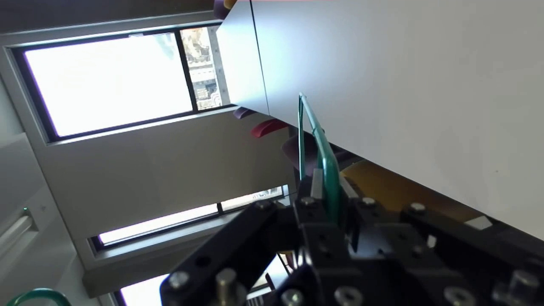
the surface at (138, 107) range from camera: 351.4 cm
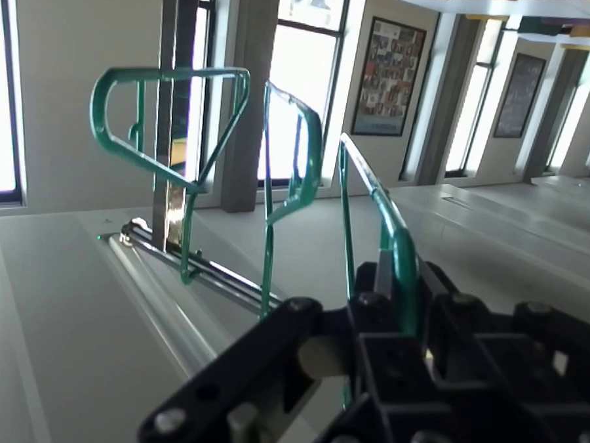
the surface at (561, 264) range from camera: 391.3 cm
